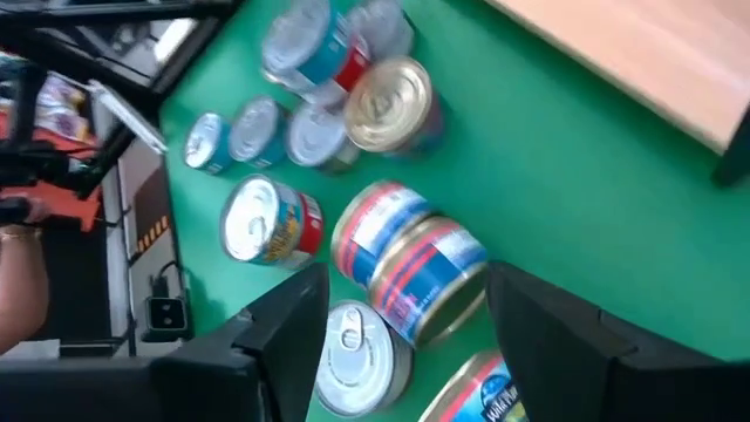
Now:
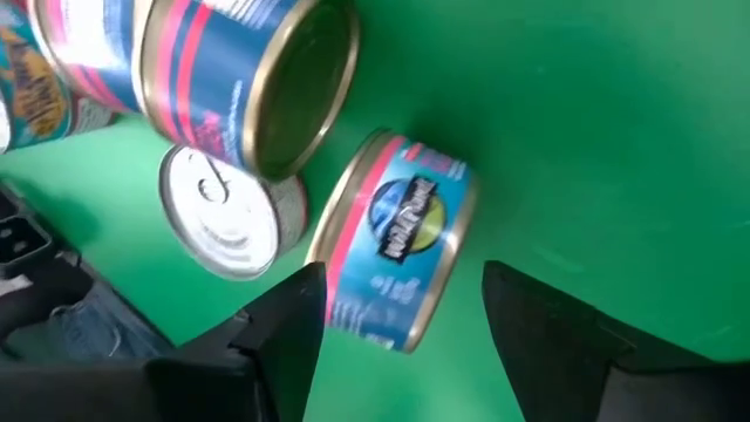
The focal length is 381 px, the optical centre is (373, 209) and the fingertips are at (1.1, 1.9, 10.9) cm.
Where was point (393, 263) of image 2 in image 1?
out of view
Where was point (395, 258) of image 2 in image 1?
[492, 420]
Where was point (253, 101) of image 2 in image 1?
[437, 303]
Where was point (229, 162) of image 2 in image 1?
[401, 327]
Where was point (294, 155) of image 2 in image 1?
[430, 338]
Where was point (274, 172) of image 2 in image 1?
[420, 345]
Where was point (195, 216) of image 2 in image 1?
[328, 354]
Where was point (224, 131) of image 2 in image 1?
[412, 310]
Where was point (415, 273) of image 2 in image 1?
out of view
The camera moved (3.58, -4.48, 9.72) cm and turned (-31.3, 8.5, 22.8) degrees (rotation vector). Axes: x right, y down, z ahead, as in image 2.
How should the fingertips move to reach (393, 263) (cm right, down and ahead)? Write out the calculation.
In image 1: out of view, so can't triangulate
Estimated depth ≈ 12.0 cm
Right of the camera = (x - centre x) × depth / focal length = (393 - 373) × 12.0 / 381 = 0.6 cm
Down from the camera = (y - centre y) × depth / focal length = (263 - 209) × 12.0 / 381 = 1.7 cm
From the fingertips = (right, down, depth) - fingertips = (0.6, 1.7, 12.0) - (1.1, 1.9, 10.9) = (-0.5, -0.2, 1.1) cm
Is that point where the fingertips would close? maybe
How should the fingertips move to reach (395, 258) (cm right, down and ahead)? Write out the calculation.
In image 1: (492, 420)
Lens distortion: small
With the camera's turn undone = (492, 420) rotated by (31.3, -8.5, -22.8) degrees = (448, 153)
Disparity in y = 153 - 258 = -105 px
Pixels from centre = 153 - 209 = -56 px
Depth = (focal length × move down - pixels from centre × move ahead) / disparity = (381 × (-4.48) - (-56) × 9.72) / (-105) = (-1706.88 - (-544.32)) / (-105) = -1162.56 / (-105) = 11.1 cm
Right of the camera = (x - centre x) × depth / focal length = (395 - 373) × 11.1 / 381 = 0.6 cm
Down from the camera = (y - centre y) × depth / focal length = (258 - 209) × 11.1 / 381 = 1.4 cm
From the fingertips = (right, down, depth) - fingertips = (0.6, 1.4, 11.1) - (1.1, 1.9, 10.9) = (-0.5, -0.5, 0.2) cm
Is that point where the fingertips would close? yes
